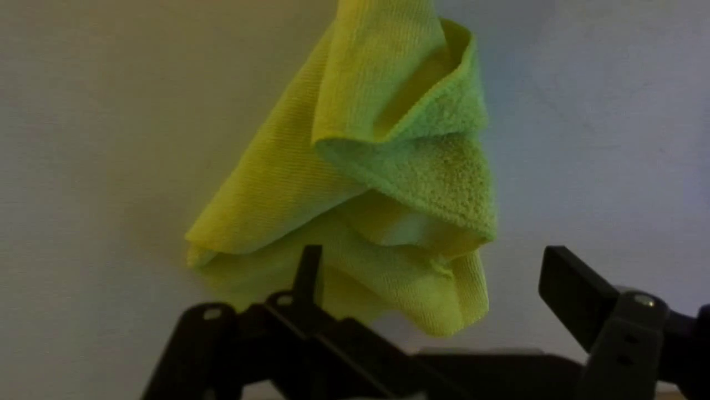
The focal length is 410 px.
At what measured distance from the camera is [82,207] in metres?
0.262

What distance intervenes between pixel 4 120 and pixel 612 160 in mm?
363

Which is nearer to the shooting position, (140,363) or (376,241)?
(376,241)

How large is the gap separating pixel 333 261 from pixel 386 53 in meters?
0.123

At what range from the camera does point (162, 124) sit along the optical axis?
23.9cm

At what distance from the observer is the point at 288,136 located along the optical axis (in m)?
0.199

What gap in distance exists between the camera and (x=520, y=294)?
288 mm

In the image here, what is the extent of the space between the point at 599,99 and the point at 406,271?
0.485ft

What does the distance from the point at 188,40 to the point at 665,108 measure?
270mm

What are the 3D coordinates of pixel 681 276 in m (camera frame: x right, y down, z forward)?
(0.224, 0.052, 0.282)

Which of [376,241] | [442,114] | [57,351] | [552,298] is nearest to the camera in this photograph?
[552,298]

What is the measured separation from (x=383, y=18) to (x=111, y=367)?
1.041 ft

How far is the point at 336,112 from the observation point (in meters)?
0.170

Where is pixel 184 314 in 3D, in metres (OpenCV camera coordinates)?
(-0.046, 0.030, 0.108)

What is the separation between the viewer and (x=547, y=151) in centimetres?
24.5

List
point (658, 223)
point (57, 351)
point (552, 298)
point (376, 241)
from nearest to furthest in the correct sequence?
point (552, 298) < point (376, 241) < point (658, 223) < point (57, 351)

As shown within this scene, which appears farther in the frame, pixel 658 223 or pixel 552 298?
pixel 658 223

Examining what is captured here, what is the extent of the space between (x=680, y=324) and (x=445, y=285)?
146 millimetres

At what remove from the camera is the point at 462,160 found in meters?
0.199

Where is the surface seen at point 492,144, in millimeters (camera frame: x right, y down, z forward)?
(81, -34, 243)

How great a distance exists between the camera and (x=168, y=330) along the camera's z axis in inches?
11.74

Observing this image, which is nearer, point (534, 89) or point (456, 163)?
point (456, 163)

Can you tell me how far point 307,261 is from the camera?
14.0 cm
